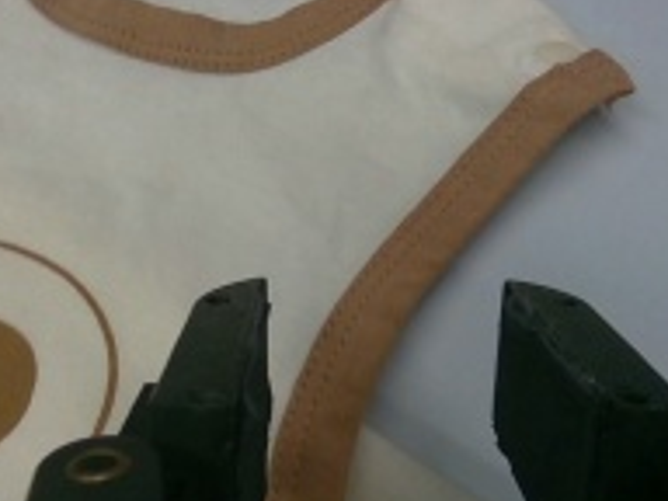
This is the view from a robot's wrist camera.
the spot at pixel (x=318, y=186) camera range ... 6 inches
the spot at pixel (x=147, y=447) camera range ... 3 inches
the spot at pixel (x=321, y=342) camera range ... 5 inches
the spot at pixel (x=231, y=429) camera range ... 3 inches
the spot at pixel (x=168, y=147) camera range ... 6 inches
